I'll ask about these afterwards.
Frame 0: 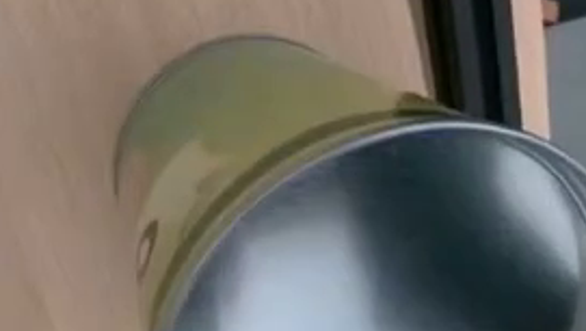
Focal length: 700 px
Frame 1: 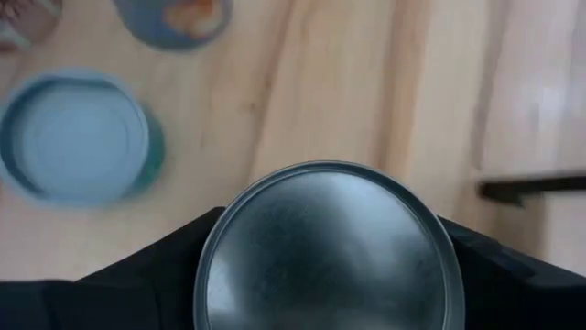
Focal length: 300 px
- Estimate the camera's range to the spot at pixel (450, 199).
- approx. 0.202 m
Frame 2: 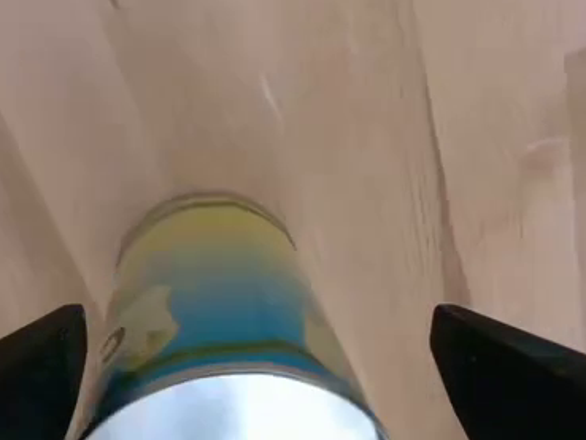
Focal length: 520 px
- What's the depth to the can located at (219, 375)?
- approx. 0.088 m
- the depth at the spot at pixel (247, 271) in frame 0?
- approx. 0.119 m
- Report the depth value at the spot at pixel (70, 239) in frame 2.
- approx. 0.171 m
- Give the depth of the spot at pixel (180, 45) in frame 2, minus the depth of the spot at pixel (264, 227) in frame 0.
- 0.036 m
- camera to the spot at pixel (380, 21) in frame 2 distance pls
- approx. 0.167 m
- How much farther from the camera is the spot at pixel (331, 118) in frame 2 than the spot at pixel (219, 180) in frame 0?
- 0.064 m
